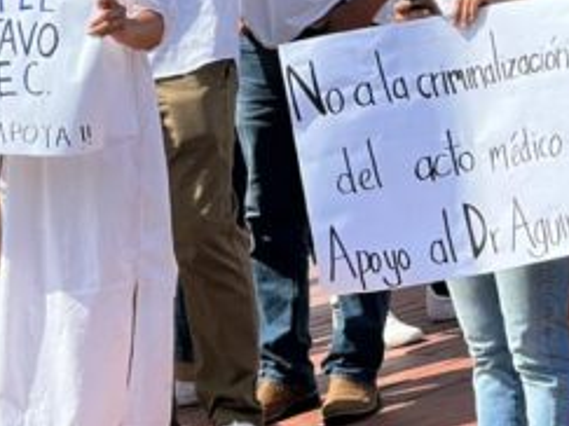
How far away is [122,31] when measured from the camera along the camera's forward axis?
21.0ft

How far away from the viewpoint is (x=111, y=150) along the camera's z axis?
6611mm

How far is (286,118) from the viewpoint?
7.77 m

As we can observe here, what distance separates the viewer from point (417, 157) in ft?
20.4

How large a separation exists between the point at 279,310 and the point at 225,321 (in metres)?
0.52

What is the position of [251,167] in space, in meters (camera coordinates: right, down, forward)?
(-0.10, -0.14, 7.76)

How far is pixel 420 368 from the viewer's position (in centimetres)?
874

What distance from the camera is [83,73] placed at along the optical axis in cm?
644

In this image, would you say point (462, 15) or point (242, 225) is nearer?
point (462, 15)

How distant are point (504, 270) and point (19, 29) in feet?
4.88

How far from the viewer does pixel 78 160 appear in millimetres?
6621

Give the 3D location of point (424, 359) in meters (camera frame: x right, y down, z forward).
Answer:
(0.51, 0.53, 8.91)

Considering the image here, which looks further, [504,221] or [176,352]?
[176,352]

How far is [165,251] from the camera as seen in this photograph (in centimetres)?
674

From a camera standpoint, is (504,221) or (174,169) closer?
(504,221)

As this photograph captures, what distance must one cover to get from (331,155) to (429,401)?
6.70 ft

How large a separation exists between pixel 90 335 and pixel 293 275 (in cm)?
131

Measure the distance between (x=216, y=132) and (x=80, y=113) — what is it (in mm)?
871

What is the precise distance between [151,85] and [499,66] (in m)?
1.10

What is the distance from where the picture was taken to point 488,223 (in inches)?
238

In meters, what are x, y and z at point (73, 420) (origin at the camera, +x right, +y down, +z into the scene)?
(-0.56, 0.55, 6.58)
